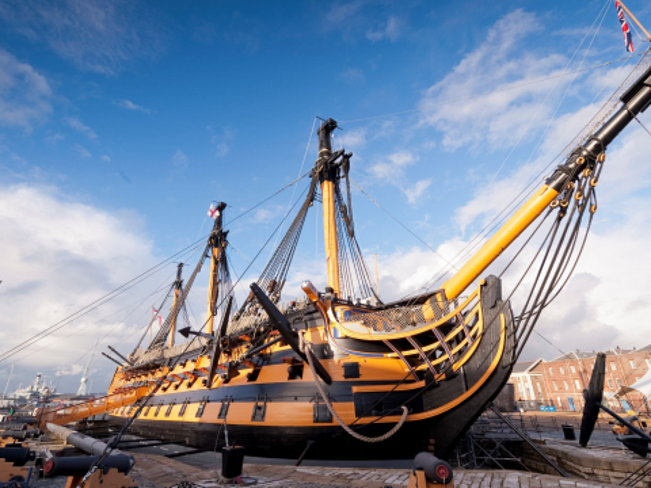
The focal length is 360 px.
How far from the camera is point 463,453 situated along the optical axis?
16.5 meters

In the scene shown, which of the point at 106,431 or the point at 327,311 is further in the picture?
the point at 106,431

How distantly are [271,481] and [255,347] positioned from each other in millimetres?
7939

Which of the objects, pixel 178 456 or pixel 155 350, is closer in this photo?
pixel 178 456

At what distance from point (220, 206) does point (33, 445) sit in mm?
22536

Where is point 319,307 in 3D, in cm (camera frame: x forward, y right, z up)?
(1416, -29, -252)

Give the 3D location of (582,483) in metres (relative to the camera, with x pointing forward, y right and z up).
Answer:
(7.52, 5.13, -4.82)

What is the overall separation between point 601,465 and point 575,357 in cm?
5544

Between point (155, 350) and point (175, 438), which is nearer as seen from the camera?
point (175, 438)

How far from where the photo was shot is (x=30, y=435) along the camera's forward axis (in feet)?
58.2

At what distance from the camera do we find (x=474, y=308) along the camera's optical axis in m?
12.0

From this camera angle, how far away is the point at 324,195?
19385 millimetres

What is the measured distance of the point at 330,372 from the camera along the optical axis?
517 inches

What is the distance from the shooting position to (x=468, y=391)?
11247 millimetres

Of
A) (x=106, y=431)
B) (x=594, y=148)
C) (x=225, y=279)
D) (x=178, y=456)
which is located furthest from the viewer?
(x=225, y=279)

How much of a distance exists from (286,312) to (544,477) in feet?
36.4

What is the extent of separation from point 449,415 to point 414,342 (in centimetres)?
247

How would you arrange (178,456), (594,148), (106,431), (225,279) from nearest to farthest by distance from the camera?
(594,148) < (178,456) < (106,431) < (225,279)

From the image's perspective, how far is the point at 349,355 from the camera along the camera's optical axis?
43.1 feet

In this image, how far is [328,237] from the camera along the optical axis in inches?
712

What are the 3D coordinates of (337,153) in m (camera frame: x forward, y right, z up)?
(19.72, 0.56, 4.95)

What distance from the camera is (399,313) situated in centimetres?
1343

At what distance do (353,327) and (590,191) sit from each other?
27.4ft
